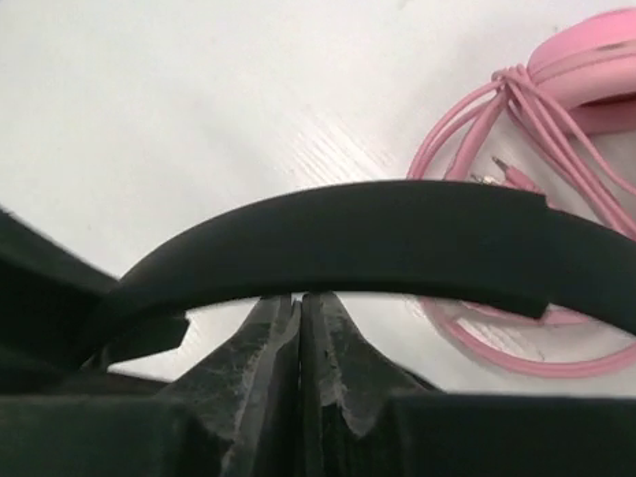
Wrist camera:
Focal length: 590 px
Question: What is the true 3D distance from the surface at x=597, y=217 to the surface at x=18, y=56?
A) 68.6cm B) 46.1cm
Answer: B

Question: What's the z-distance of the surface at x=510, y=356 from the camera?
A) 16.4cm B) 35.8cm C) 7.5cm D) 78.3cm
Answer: B

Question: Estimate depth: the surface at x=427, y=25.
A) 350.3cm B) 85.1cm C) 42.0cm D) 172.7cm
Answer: C

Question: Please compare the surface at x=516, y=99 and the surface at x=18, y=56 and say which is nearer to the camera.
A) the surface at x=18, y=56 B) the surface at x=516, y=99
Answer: B

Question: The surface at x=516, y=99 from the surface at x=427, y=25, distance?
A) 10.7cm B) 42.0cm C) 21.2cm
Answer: A

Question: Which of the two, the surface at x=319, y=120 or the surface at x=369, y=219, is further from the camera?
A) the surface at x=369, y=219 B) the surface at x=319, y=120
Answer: B

